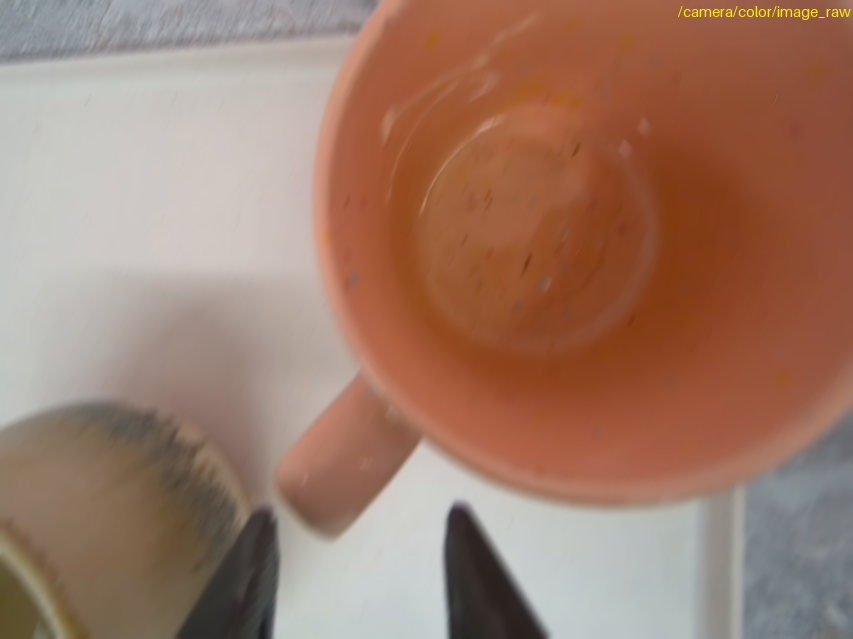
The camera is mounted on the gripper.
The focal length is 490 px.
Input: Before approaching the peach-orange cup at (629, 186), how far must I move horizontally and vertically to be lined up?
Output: 85 millimetres right, 38 millimetres up
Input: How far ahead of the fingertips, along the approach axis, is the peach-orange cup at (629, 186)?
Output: 80 millimetres
